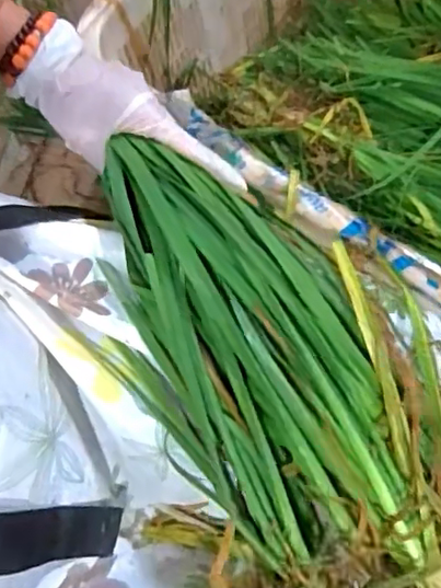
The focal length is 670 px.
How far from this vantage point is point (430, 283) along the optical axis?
53.2cm

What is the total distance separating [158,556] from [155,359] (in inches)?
6.27

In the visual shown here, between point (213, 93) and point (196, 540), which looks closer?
point (196, 540)

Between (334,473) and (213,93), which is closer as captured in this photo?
(334,473)

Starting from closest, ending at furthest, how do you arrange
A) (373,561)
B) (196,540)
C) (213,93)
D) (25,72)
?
(373,561)
(25,72)
(196,540)
(213,93)

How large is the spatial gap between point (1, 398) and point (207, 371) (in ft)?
0.38

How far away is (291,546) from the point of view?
0.35 metres

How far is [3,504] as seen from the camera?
1.189 feet

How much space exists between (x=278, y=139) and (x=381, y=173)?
5.28 inches

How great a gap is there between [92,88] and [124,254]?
0.11 m

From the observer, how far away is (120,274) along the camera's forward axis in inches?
17.74

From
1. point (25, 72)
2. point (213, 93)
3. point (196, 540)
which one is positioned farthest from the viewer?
point (213, 93)

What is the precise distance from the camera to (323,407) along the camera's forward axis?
366 millimetres

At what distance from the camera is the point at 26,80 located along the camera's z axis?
432mm

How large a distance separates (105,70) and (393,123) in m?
0.49

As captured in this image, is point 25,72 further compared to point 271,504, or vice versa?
point 25,72

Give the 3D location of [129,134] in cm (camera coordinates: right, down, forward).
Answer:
(-6.2, -10.9, 44.5)

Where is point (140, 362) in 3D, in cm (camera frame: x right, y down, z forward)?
(-5.1, 4.3, 42.7)

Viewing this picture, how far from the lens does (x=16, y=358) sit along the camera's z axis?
0.38 meters

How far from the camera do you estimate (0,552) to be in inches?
13.90

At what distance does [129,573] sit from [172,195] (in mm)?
265

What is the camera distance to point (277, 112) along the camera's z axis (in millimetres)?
826

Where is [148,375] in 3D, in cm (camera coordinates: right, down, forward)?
(-4.6, 5.1, 42.7)
